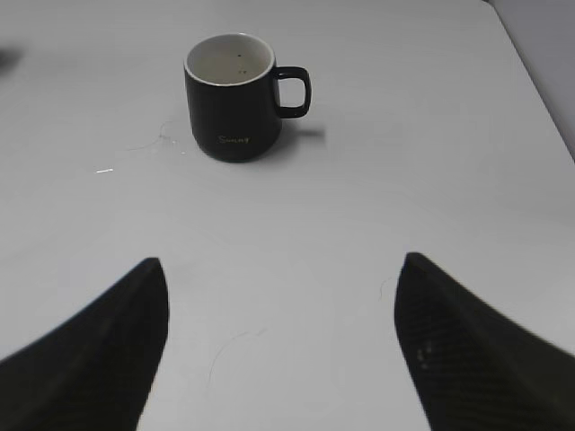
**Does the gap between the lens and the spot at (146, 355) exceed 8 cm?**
Yes

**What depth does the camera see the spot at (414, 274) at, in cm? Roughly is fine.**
Around 11 cm.

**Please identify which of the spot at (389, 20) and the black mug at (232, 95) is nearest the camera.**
The black mug at (232, 95), it seems.

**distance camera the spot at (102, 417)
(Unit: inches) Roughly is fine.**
The spot at (102, 417) sits about 3 in away.

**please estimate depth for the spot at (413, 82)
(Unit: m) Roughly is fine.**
It's about 0.50 m away.

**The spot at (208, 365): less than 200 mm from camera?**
No

